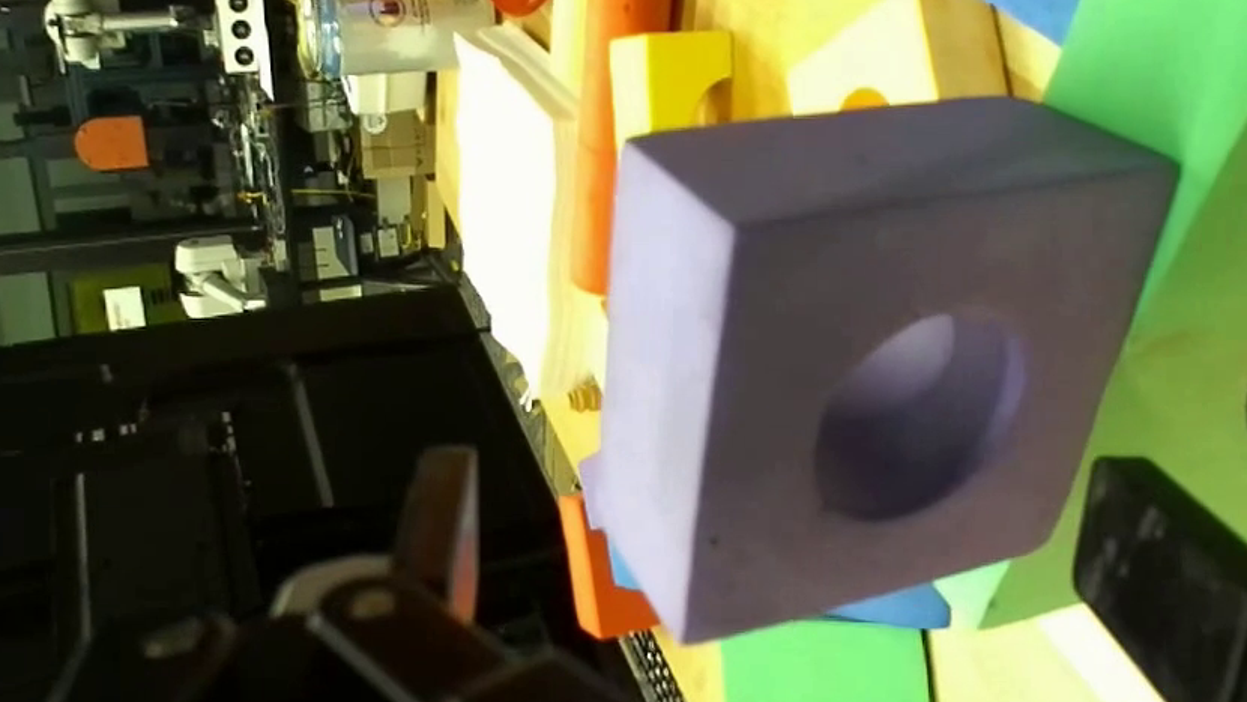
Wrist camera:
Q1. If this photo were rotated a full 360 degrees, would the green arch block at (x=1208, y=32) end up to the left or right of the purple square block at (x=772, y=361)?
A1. right

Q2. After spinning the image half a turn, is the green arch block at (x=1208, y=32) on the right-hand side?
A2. no

